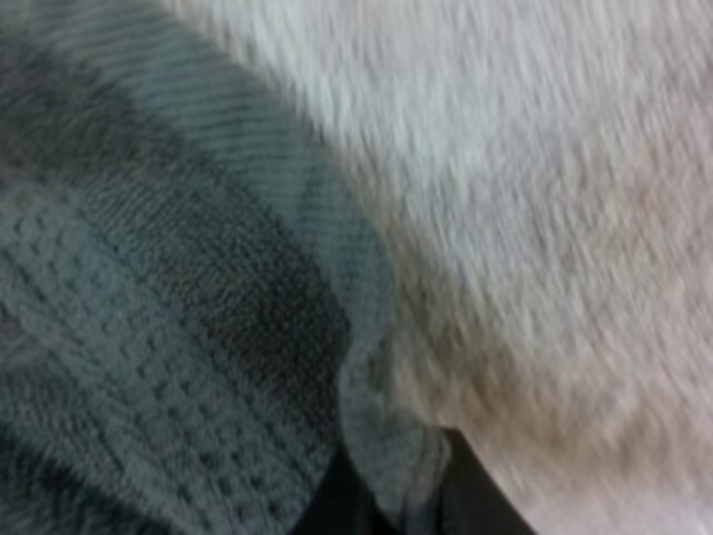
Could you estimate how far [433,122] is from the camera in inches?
4.85

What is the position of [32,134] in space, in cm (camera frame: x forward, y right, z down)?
(13.8, -6.7, -2.9)

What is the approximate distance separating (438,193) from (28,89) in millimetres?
84

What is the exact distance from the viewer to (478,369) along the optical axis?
136mm

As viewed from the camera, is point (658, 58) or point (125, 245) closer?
point (658, 58)

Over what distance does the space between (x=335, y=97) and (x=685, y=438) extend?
0.093 metres

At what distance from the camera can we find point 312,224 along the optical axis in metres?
0.133

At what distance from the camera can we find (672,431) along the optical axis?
13.2 cm

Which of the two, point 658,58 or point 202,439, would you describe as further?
point 202,439

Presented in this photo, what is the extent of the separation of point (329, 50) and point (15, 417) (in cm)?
9.7

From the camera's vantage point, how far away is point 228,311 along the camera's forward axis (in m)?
0.137

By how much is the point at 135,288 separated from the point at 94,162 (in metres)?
0.027

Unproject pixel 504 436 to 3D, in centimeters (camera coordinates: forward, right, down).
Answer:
(14.0, 2.9, 3.2)

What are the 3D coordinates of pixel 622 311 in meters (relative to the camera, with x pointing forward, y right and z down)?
(0.127, 0.048, 0.006)

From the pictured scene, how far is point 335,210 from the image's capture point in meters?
0.131

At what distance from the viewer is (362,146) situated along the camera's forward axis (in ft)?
0.418

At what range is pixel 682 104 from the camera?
11.3 cm

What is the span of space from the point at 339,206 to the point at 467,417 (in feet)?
0.165

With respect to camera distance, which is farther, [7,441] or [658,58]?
[7,441]

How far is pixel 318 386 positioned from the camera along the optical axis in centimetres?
13.7
